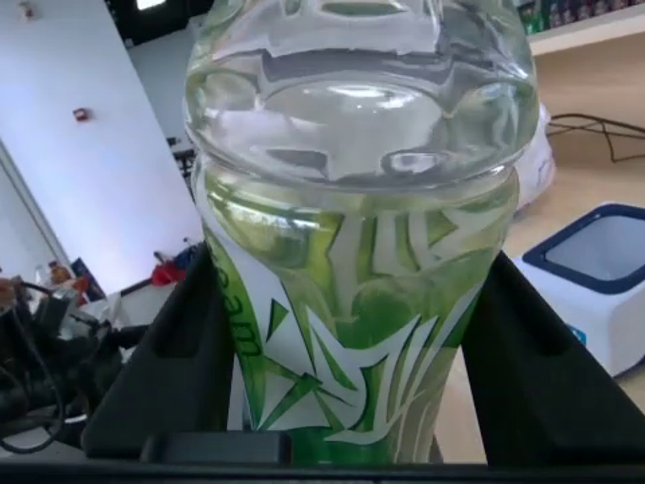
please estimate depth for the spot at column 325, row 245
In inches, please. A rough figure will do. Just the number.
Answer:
3
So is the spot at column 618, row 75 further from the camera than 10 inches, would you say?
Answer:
Yes.
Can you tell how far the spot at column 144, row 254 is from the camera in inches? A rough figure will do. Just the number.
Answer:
152
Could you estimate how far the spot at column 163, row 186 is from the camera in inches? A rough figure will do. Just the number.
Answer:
148
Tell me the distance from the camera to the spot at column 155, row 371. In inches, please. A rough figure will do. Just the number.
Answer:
3
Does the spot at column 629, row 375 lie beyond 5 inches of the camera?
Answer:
Yes.
